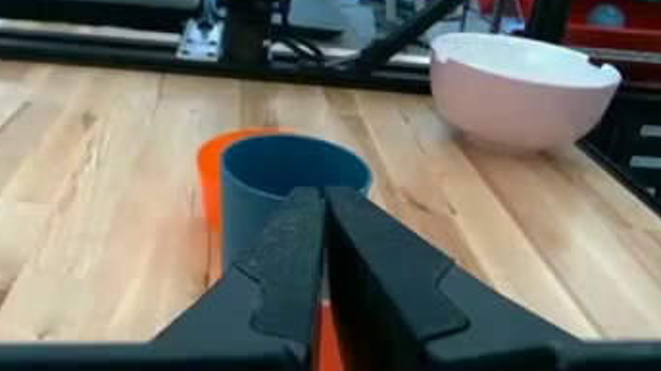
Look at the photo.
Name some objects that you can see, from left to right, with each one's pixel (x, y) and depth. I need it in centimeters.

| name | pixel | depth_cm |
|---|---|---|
| orange cup | [208, 158] | 47.1 |
| blue cup | [258, 173] | 35.6 |
| white bowl | [504, 93] | 56.8 |

